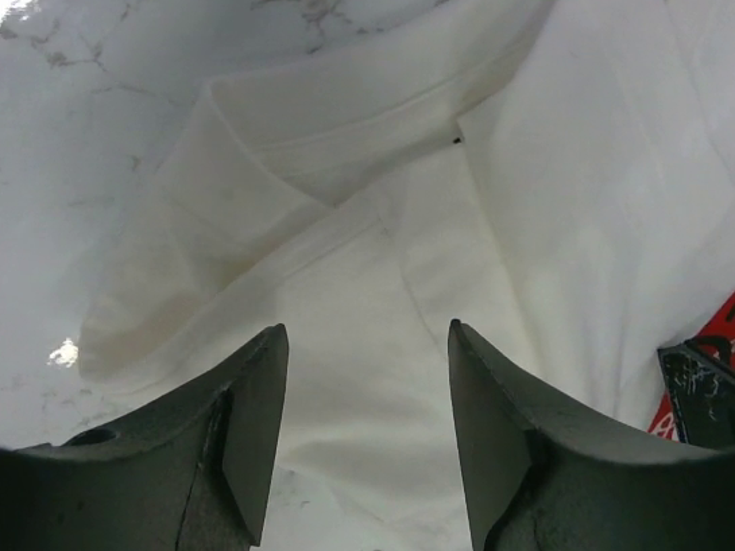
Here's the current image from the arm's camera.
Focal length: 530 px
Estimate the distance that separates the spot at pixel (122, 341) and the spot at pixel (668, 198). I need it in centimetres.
About 21.0 cm
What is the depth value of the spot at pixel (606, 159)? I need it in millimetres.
About 190 mm
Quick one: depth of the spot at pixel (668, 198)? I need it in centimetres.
About 21.2 cm
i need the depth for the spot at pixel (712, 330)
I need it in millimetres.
About 273 mm
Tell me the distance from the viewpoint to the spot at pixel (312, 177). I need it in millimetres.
About 153 mm
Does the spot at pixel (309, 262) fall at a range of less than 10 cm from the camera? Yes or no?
No
